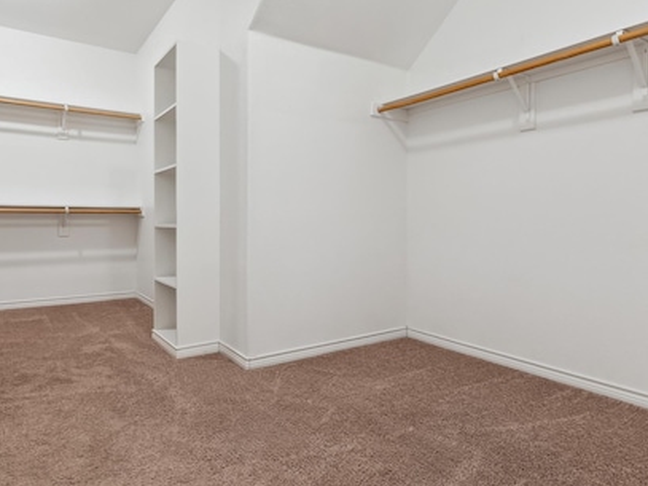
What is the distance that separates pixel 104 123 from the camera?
167 inches

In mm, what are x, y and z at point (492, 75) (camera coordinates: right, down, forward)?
(854, -856, 2256)

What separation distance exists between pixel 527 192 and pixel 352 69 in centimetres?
129

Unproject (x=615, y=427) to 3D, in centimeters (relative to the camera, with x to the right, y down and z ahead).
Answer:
(113, 72, 183)

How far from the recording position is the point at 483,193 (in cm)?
264

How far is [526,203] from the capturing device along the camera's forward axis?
2432 millimetres

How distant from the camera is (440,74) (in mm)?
2845

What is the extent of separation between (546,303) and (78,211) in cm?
371

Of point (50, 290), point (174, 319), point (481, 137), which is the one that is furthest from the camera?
point (50, 290)

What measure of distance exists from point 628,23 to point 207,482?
2.52 meters

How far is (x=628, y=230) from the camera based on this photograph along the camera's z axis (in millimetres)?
2051

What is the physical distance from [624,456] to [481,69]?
79.2 inches

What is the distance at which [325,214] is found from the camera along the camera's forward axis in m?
2.72

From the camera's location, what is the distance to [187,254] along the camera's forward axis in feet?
8.74

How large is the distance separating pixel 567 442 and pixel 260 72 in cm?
222

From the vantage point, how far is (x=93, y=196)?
166 inches

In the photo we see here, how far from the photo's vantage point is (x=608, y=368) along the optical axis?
2146mm

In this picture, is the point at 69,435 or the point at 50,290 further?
the point at 50,290

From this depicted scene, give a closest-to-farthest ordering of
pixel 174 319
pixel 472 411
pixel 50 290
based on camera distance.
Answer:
1. pixel 472 411
2. pixel 174 319
3. pixel 50 290

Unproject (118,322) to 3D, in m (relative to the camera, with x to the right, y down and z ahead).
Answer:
(-1.62, 0.62, 3.44)

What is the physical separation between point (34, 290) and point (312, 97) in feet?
10.5

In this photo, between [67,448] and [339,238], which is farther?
[339,238]

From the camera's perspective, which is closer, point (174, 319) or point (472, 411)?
point (472, 411)
